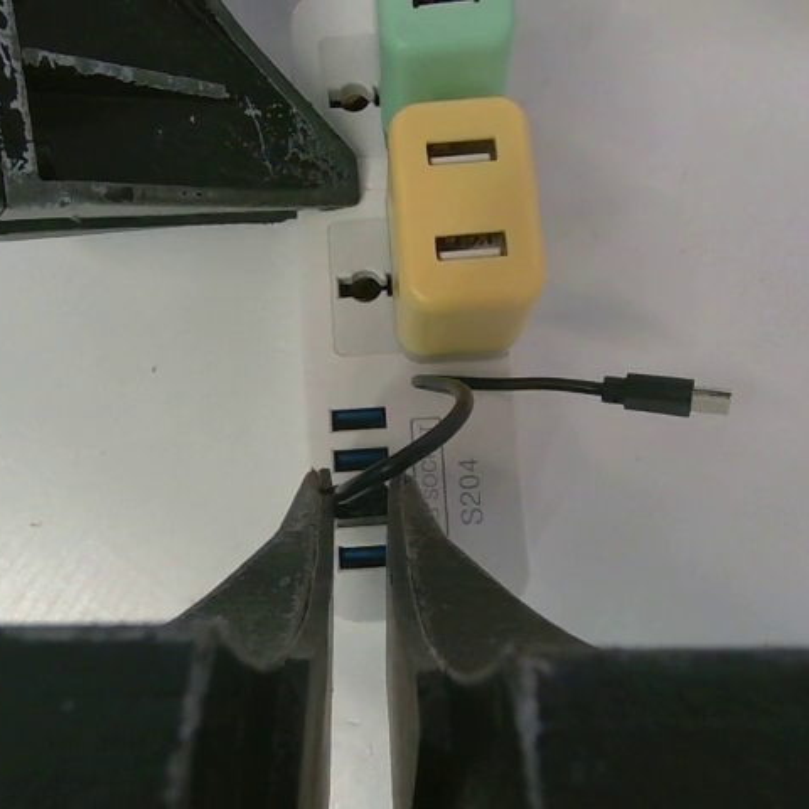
Q: For alignment with the yellow adapter, would you move the gripper left or right?
A: right
Q: Would you say the green USB charger is left or right of the gripper?
A: right
Q: I need the distance from the fingertips to the power strip. (in m)
A: 0.032
Q: In gripper-forward terms, how far away is the yellow adapter from the tips? (in m)
A: 0.020
